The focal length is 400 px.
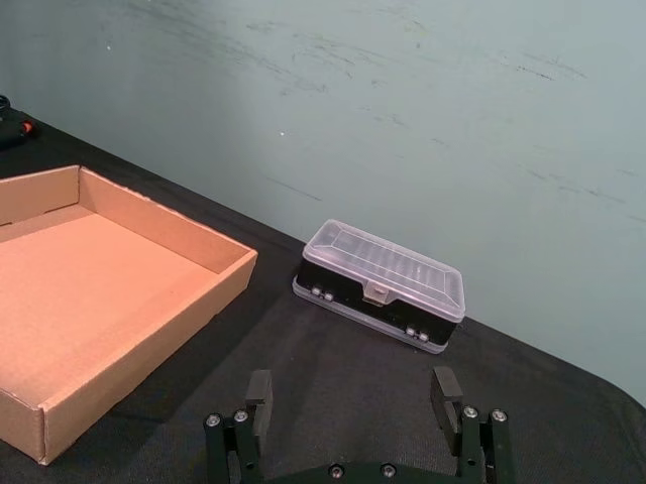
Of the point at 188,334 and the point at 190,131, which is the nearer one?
the point at 188,334

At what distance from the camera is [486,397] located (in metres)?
0.341

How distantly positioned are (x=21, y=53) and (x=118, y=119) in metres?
0.277

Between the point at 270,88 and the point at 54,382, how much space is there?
0.601 metres

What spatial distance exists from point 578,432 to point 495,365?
8.3 centimetres

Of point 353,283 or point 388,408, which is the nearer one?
point 388,408

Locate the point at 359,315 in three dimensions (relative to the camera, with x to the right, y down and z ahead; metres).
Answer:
(0.035, 0.067, 0.370)

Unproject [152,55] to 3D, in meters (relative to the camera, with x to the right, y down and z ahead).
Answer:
(-0.327, -0.363, 0.763)

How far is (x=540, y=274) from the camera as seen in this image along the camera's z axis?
2.161ft

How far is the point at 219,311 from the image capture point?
32.5cm

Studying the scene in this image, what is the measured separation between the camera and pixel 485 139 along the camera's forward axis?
61.6cm

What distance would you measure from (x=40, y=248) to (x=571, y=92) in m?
0.665

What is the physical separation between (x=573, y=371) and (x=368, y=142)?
1.460 feet

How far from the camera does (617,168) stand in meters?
0.569

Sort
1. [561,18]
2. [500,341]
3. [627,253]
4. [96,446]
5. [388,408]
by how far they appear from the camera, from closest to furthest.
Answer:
[96,446] → [388,408] → [500,341] → [561,18] → [627,253]

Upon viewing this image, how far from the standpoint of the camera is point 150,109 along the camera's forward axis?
0.807 metres

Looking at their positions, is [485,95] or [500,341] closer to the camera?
[500,341]

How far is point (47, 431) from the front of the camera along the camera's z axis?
17.9cm

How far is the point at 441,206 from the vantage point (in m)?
0.675

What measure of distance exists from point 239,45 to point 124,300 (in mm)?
560

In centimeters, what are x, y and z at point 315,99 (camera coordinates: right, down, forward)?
(-1.1, -24.8, 68.5)

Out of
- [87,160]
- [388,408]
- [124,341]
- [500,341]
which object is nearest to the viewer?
[124,341]

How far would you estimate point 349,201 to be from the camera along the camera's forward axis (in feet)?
2.396
